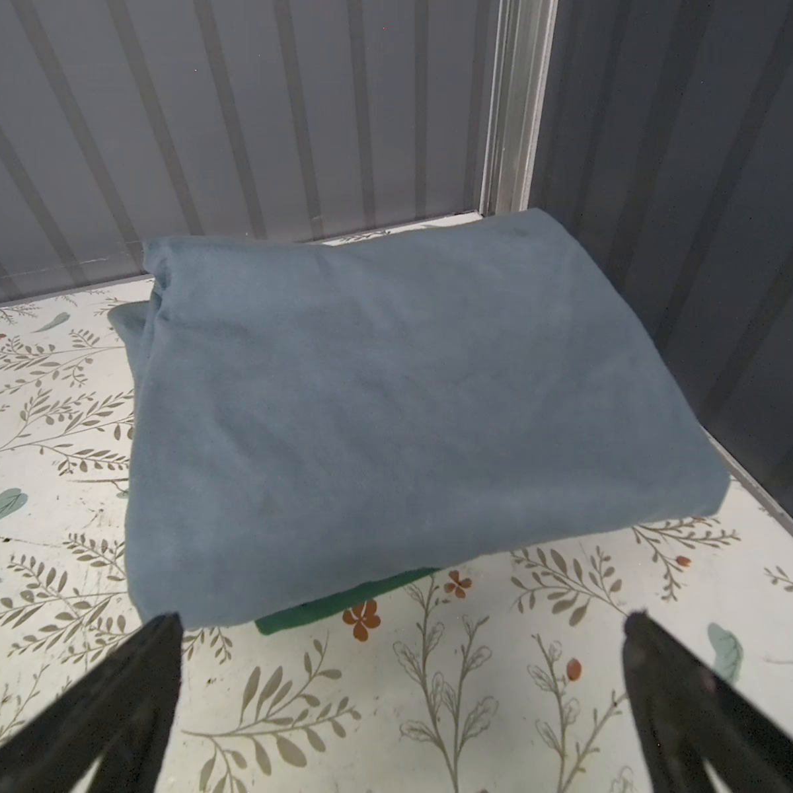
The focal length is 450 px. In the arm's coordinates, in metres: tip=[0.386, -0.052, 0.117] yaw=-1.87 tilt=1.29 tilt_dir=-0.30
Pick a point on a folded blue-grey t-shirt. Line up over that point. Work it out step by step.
Folded blue-grey t-shirt: pixel (394, 412)
Where the gripper would land: (404, 754)
Offset right in the image ≈ -0.002 m
Offset up in the image ≈ 0.105 m
Image right, in the arm's axes = (cos(yaw), sin(yaw)) = (cos(-1.87), sin(-1.87)) = (-0.295, -0.956)
Image up, in the arm's axes = (-sin(yaw), cos(yaw)) = (0.956, -0.295)
Move = offset right * image right + offset up * image up = -0.002 * (-0.295, -0.956) + 0.105 * (0.956, -0.295) = (0.101, -0.029) m
Target = tip + move = (0.386, -0.052) + (0.101, -0.029) = (0.487, -0.081) m
Length of the move = sqrt(0.101^2 + (-0.029)^2) = 0.105 m
Already lined up (within 0.02 m)? 0.105 >= 0.02, so no
